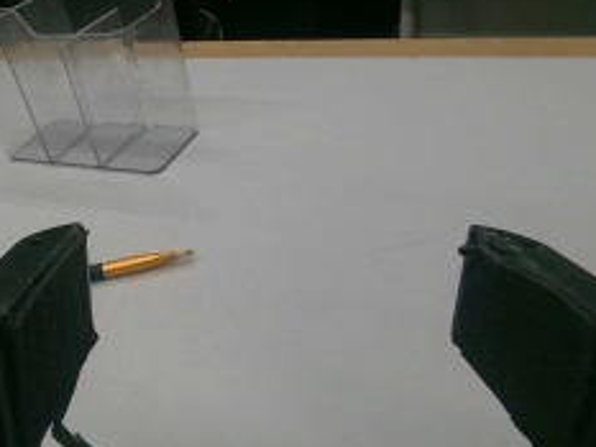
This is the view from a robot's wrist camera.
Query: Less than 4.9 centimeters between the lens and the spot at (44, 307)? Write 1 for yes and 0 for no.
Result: 0
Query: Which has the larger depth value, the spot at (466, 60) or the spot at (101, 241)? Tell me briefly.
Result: The spot at (466, 60).
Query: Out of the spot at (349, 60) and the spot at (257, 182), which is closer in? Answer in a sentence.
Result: The spot at (257, 182) is closest.
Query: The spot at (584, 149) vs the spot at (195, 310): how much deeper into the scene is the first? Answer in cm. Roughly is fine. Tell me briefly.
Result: Approximately 7 centimeters.
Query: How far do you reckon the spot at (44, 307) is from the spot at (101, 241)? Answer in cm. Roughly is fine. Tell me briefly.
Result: Best guess: 21 centimeters.
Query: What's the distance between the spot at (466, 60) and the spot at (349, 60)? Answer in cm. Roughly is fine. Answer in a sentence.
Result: My estimate is 8 centimeters.
